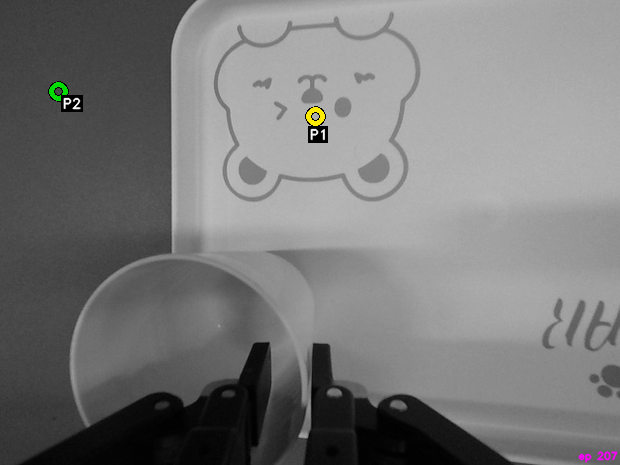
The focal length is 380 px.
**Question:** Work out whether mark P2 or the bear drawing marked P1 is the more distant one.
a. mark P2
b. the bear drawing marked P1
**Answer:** a

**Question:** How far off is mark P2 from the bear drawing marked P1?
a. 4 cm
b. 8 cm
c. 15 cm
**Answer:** c

